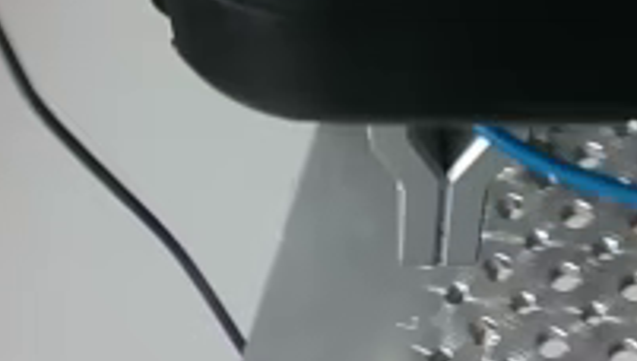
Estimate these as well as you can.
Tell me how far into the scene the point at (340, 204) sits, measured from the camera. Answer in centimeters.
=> 30.9
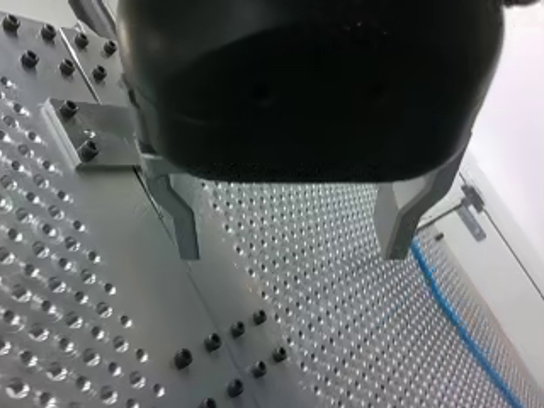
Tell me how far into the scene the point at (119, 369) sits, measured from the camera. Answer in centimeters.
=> 25.5
